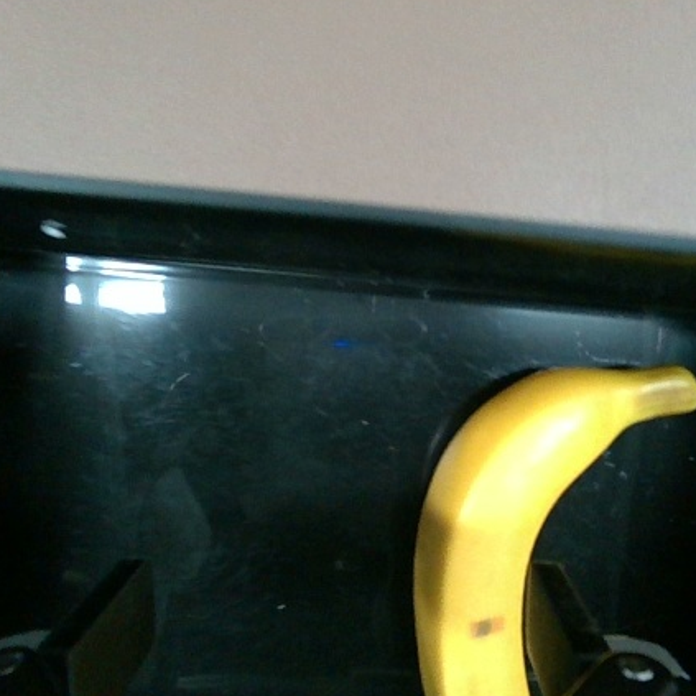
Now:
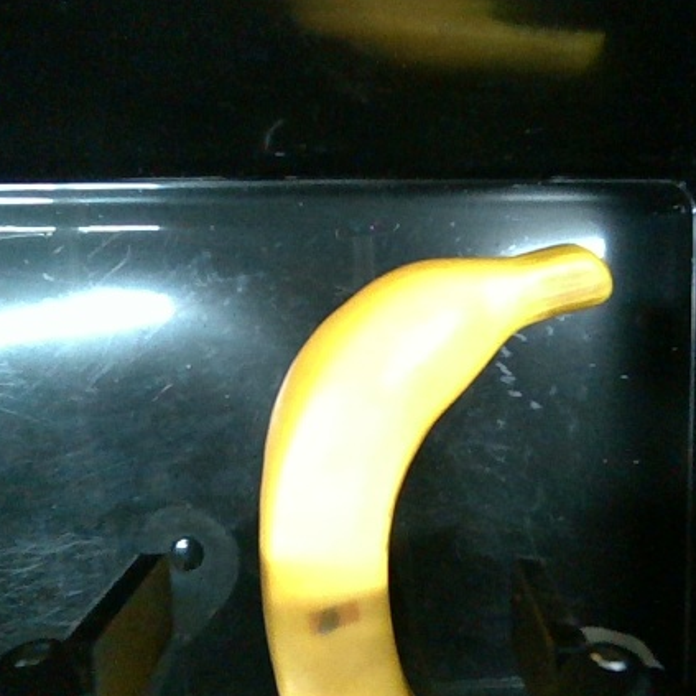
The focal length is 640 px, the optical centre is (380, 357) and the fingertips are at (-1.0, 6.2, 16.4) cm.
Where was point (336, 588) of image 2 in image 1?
[490, 606]
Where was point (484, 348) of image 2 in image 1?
[606, 438]
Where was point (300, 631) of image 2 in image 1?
[461, 635]
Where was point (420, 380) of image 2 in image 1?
[562, 461]
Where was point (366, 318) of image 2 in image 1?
[527, 412]
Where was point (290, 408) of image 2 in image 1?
[463, 473]
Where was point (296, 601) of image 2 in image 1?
[460, 614]
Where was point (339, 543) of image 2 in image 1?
[495, 575]
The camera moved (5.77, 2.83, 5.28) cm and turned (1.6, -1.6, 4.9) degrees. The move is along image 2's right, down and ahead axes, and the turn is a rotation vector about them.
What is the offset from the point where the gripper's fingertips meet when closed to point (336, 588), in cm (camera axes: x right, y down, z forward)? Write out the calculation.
In image 1: (490, 606)
Lens distortion: small
Without the rotation = (490, 606) rotated by (-1.6, 1.6, -4.9) degrees = (532, 617)
Disparity in x = 532 − 336 = 196 px
Pixels from centre = 532 − 380 = 152 px
Depth = (focal length × move right − pixels from centre × move ahead) / disparity = (640 × 5.77 − 152 × 5.28) / 196 = (3692.8 − 802.56) / 196 = 2890.24 / 196 = 14.7 cm
Right of the camera = (x − centre x) × depth / focal length = (336 − 380) × 14.7 / 640 = -1.0 cm
Down from the camera = (y − centre y) × depth / focal length = (588 − 357) × 14.7 / 640 = 5.3 cm
Offset = (right, down, depth) − fingertips = (-1.0, 5.3, 14.7) − (-1.0, 6.2, 16.4) = (0.0, -0.9, -1.7) cm
Between the fingers? maybe
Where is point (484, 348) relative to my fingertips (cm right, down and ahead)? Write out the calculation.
In image 1: (606, 438)
Lens distortion: small
Without the rotation = (606, 438) rotated by (-1.6, 1.6, -4.9) degrees = (634, 436)
Disparity in x = 634 − 484 = 150 px
Pixels from centre = 634 − 380 = 254 px
Depth = (focal length × move right − pixels from centre × move ahead) / disparity = (640 × 5.77 − 254 × 5.28) / 150 = (3692.8 − 1341.12) / 150 = 2351.68 / 150 = 15.7 cm
Right of the camera = (x − centre x) × depth / focal length = (484 − 380) × 15.7 / 640 = 2.6 cm
Down from the camera = (y − centre y) × depth / focal length = (348 − 357) × 15.7 / 640 = -0.2 cm
Offset = (right, down, depth) − fingertips = (2.6, -0.2, 15.7) − (-1.0, 6.2, 16.4) = (3.6, -6.4, -0.7) cm
Between the fingers? no
